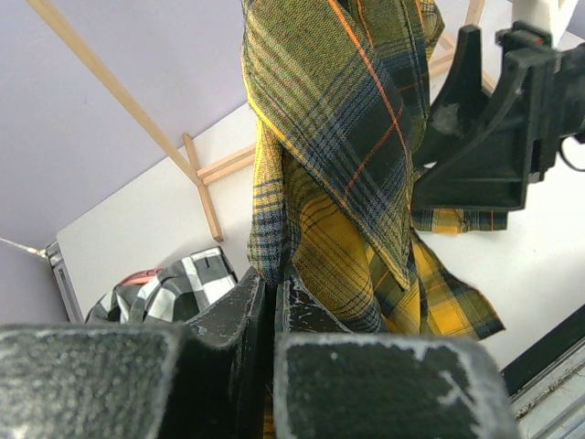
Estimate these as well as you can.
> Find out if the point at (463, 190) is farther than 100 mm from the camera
Yep.
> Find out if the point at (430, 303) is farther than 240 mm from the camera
Yep.
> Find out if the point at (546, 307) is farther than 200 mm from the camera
Yep.
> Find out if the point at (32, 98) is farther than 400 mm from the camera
Yep.
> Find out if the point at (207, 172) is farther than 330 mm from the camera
Yep.
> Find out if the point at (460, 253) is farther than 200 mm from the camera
Yep.
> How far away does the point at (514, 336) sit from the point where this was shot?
516 mm.
